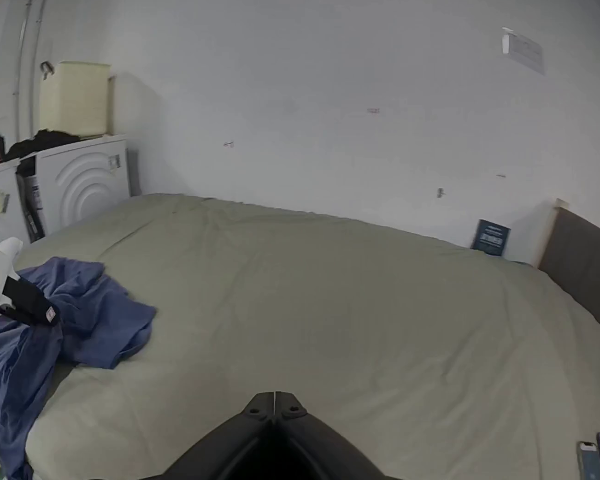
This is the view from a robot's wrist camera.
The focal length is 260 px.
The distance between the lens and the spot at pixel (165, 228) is 31 in.
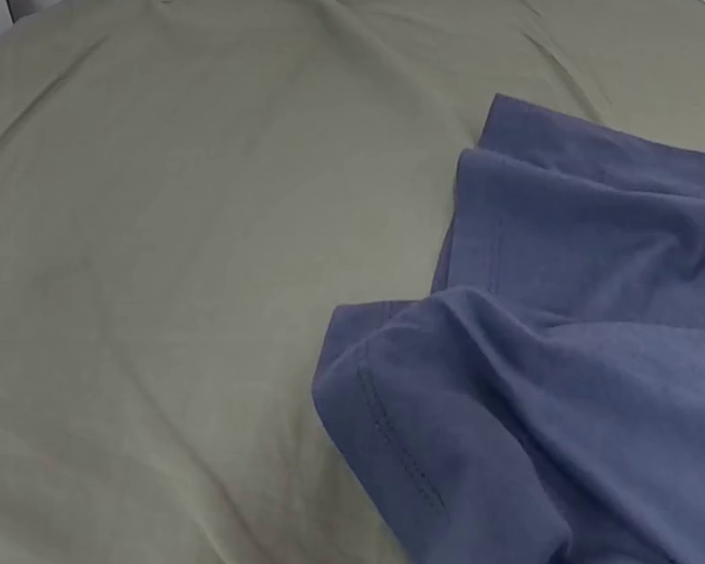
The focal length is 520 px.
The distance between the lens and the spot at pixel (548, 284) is 7 in.
